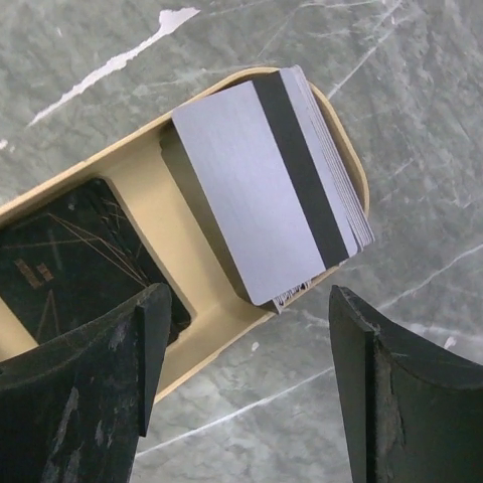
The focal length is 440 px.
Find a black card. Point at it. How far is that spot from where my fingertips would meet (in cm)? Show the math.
Where the fingertips would meet: pixel (248, 294), depth ≈ 14.9 cm
Black card: pixel (66, 264), depth ≈ 19.7 cm
Forward = object depth − fingertip depth = 19.7 − 14.9 = 4.8 cm
Right of the fingertips ≈ -8.4 cm
Down from the fingertips ≈ -0.7 cm
Total distance = √(forward² + right² + down²) = √(4.8² + (-8.4)² + (-0.7)²) = 9.7 cm
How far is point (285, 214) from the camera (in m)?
0.184
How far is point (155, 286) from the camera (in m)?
0.140
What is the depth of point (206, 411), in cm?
24.3
